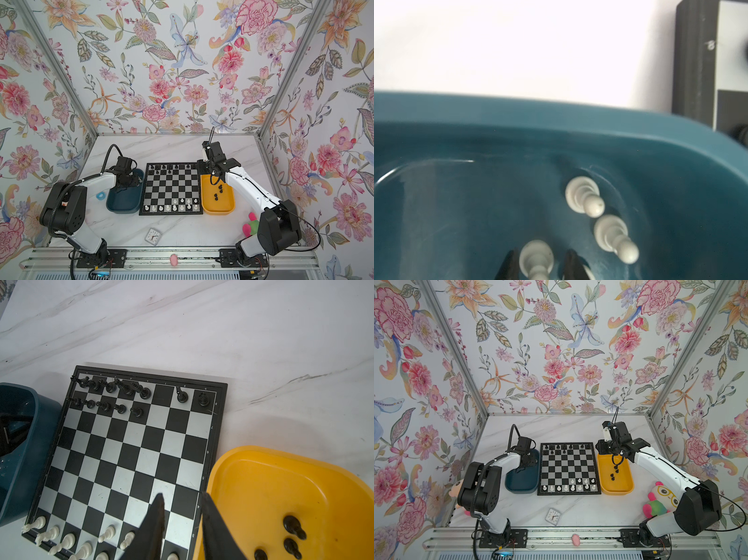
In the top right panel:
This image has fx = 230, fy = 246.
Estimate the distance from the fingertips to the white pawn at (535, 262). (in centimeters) 0.7 centimeters
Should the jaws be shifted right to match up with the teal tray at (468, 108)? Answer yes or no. no
